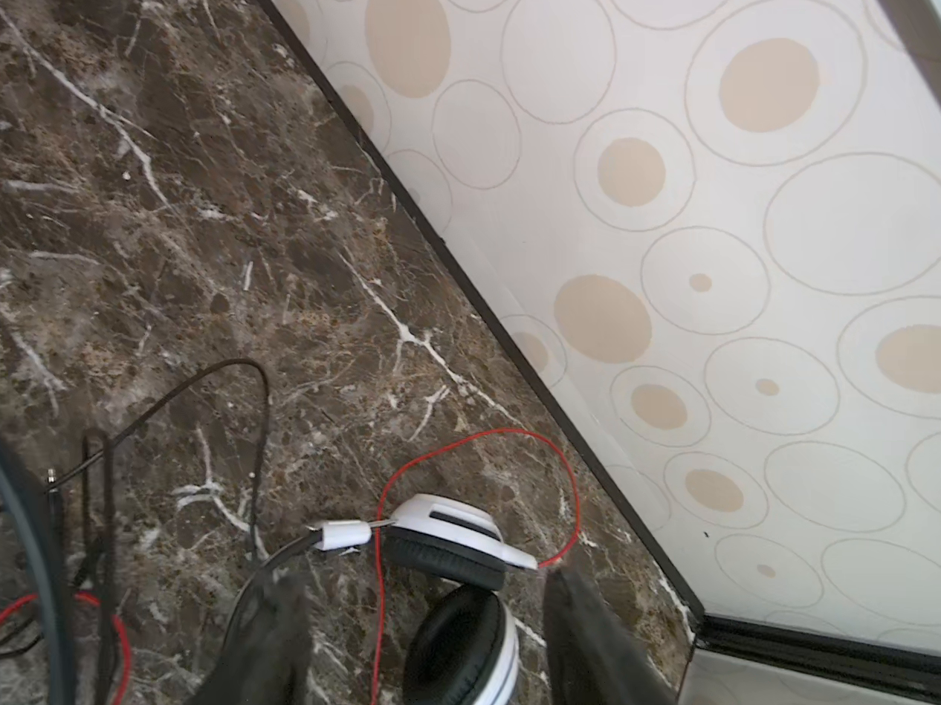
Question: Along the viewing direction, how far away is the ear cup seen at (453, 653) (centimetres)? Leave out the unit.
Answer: 36.6

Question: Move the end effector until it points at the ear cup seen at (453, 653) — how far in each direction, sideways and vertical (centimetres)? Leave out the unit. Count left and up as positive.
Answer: (-2.0, -28.7)

